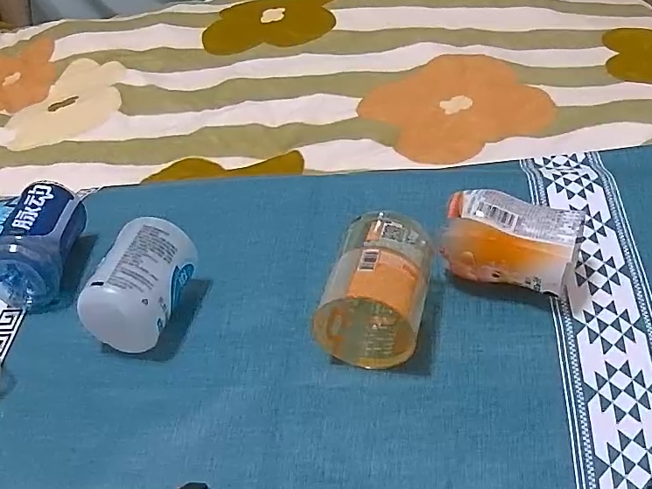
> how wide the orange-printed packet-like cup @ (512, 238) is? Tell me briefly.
Something like 55 millimetres.
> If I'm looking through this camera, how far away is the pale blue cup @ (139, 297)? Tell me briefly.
372 millimetres.
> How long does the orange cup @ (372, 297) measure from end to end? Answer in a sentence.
I'd put the orange cup @ (372, 297) at 94 millimetres.
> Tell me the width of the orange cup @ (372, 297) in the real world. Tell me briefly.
Just about 57 millimetres.
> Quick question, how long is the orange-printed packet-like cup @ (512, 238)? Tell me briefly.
Best guess, 81 millimetres.
